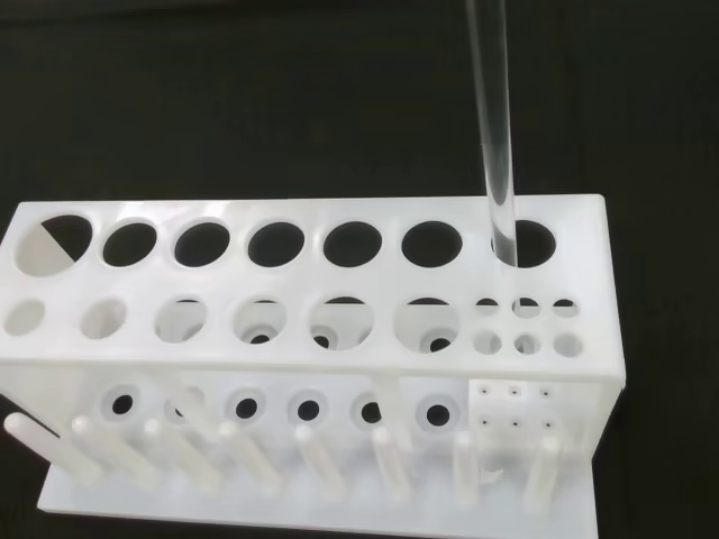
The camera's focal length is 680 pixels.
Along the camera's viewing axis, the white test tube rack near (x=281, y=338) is 8.9 in out.
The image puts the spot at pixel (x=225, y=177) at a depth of 15.1 in.
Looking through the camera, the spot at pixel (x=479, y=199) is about 9.7 in away.
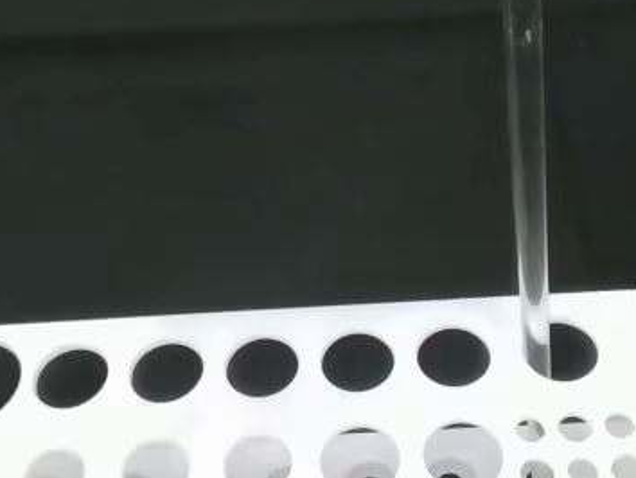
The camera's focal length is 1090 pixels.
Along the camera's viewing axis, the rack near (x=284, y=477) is 12.4 in out.
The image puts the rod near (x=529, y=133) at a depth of 9.8 in.
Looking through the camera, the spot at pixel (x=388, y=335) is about 13.0 in away.
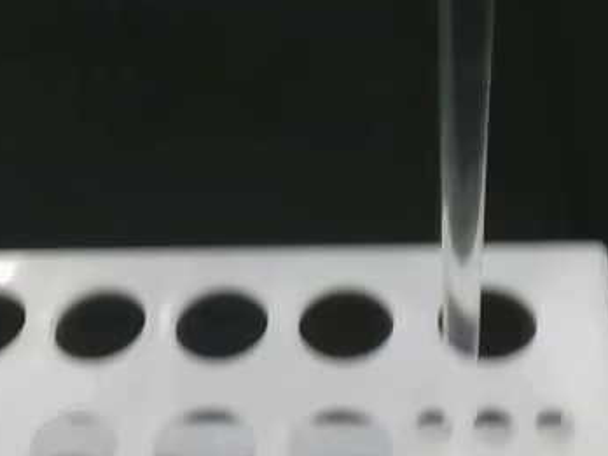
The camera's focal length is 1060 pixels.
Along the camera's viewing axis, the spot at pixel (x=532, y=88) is 15.7 in out.
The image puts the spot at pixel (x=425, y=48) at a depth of 16.4 in.
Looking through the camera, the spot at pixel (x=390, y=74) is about 16.1 in away.
